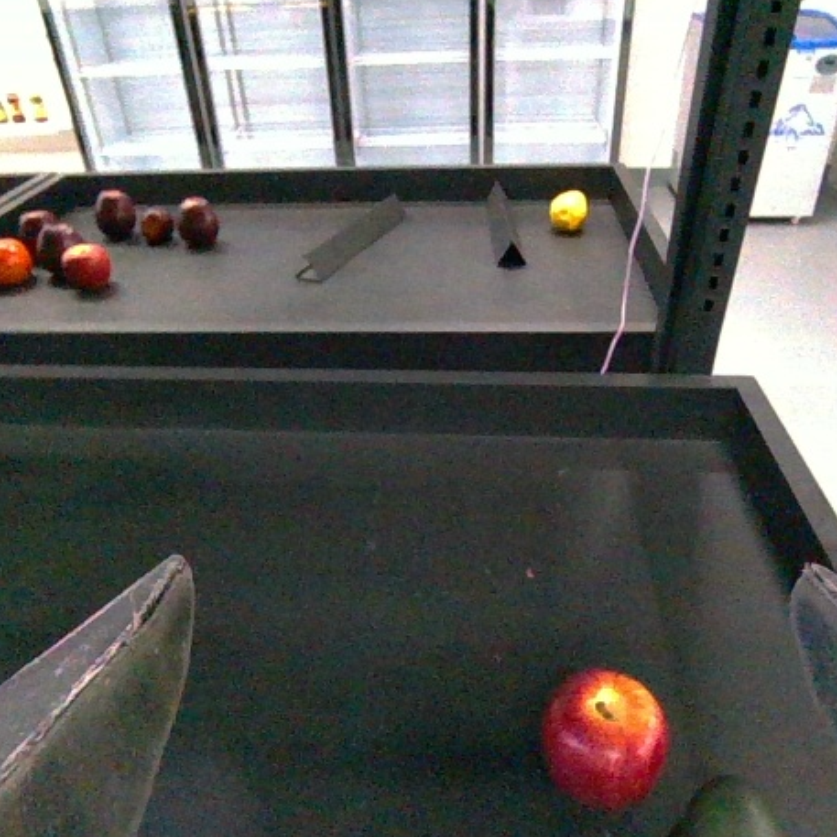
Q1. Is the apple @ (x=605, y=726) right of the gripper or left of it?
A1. I'd say right.

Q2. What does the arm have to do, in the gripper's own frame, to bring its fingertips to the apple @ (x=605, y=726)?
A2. The gripper should go 3.8 in to the right, 12.3 in down and 8.6 in forward.

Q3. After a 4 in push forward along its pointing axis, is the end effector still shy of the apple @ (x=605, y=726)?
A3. Yes

